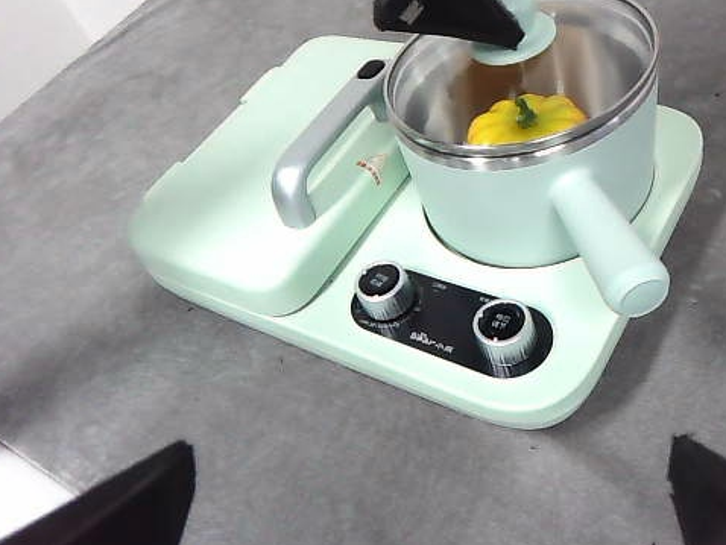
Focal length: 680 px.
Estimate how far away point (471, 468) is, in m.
0.407
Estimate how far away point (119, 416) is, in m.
0.503
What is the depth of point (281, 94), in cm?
54.8
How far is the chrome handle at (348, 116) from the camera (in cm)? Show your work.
Real size: about 12.8 cm
Endpoints: (279, 214), (386, 63)
Apparent size = sqrt((386 - 279)^2 + (214 - 63)^2) = 185 px
Distance = focal length * real size / apparent size = 680 * 12.8 / 185 = 47.0 cm
